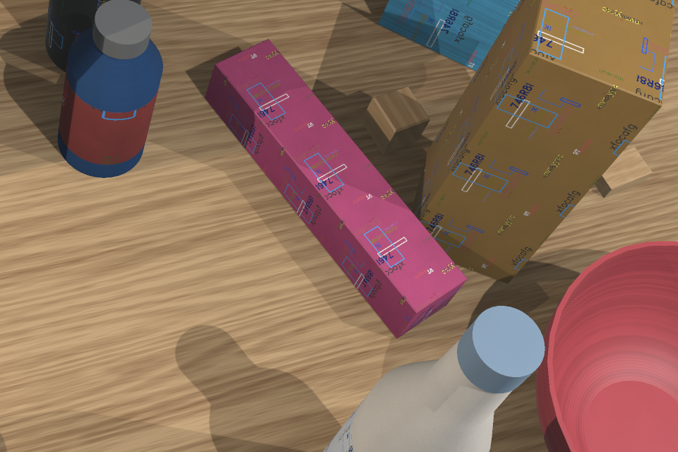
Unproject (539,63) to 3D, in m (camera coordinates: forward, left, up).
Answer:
(0.590, -0.099, 0.080)

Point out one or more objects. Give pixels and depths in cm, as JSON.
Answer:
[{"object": "box", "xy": [541, 126], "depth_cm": 62.8}]

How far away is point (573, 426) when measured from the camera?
2.343 feet

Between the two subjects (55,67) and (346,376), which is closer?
(346,376)

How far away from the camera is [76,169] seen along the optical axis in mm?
715

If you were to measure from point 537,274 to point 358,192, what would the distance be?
0.137 metres

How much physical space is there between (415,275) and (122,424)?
18.6cm

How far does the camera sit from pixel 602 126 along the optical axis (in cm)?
61.6

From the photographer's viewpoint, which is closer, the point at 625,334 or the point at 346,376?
the point at 346,376

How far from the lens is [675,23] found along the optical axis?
91.8cm

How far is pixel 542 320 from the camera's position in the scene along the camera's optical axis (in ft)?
2.469

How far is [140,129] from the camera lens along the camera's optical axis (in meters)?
0.689

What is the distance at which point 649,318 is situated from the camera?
74.4cm

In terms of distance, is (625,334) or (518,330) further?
(625,334)

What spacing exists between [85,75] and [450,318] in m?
0.262

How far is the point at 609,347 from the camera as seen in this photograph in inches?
29.18

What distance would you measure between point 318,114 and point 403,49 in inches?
4.85

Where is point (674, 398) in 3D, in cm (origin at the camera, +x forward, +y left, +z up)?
(74.6, -20.8, -10.7)
